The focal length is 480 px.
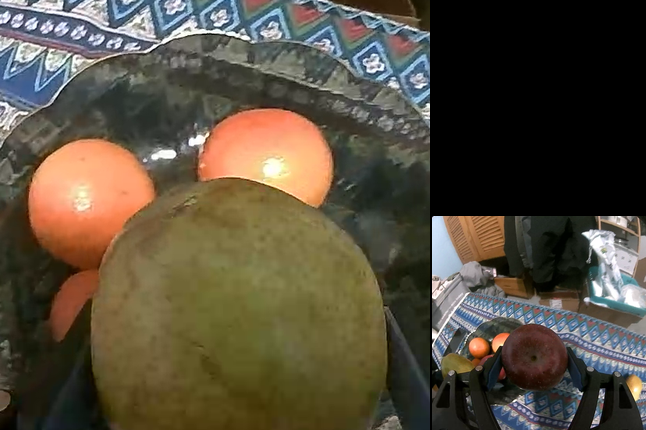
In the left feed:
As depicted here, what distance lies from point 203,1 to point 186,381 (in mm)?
291

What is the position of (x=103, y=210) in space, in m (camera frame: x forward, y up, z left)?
(0.211, 0.002, 0.050)

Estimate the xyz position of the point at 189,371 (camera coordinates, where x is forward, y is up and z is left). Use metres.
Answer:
(0.081, -0.027, 0.005)

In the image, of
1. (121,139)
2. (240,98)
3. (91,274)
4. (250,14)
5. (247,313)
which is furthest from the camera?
(250,14)

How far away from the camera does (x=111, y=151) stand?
22.2 centimetres

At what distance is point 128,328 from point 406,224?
0.655 ft

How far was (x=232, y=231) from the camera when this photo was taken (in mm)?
88

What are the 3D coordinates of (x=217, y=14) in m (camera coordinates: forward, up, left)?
(0.309, 0.136, -0.001)

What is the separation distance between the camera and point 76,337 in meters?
0.097

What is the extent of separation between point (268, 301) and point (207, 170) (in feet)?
0.498

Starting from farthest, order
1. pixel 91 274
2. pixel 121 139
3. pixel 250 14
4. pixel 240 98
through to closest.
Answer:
pixel 250 14 → pixel 240 98 → pixel 121 139 → pixel 91 274

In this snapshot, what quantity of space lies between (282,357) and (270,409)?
10 millimetres

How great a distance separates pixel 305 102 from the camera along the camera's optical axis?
275 mm

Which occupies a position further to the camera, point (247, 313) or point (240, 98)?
point (240, 98)

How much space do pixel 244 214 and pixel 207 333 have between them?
0.024 m

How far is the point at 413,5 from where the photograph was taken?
2.156 ft

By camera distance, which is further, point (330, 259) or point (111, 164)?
point (111, 164)

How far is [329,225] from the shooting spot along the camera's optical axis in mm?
98

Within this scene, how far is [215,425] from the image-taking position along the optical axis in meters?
0.081

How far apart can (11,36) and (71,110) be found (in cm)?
12.1

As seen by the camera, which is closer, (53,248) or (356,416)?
(356,416)

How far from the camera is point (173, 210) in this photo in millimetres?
94

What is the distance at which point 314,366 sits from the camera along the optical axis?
8.2 centimetres
